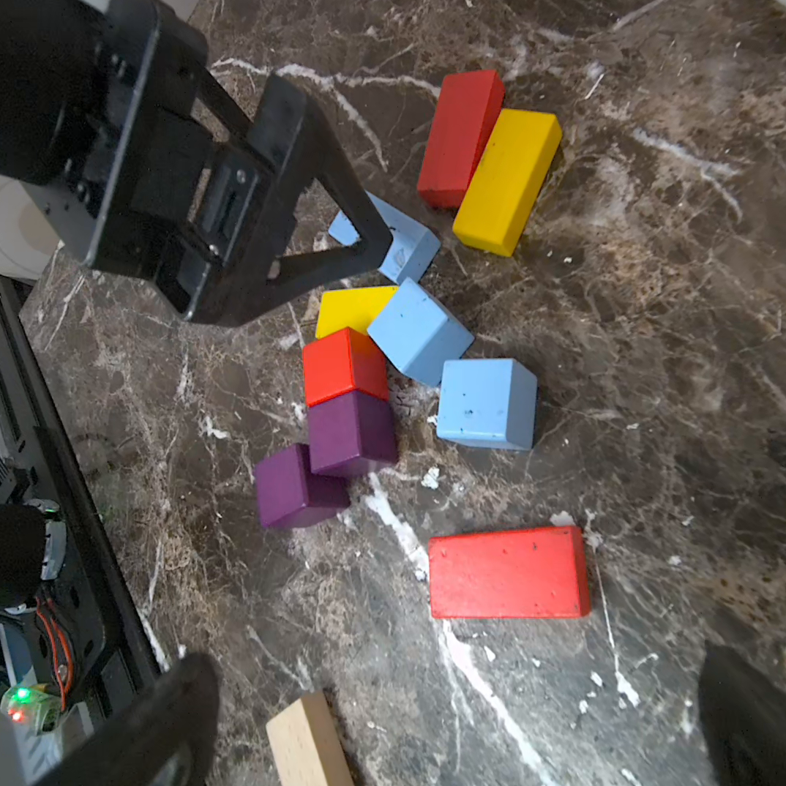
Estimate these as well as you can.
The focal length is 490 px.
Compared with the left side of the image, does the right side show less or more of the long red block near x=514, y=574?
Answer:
More.
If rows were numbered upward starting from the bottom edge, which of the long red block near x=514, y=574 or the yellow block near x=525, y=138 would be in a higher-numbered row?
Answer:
The yellow block.
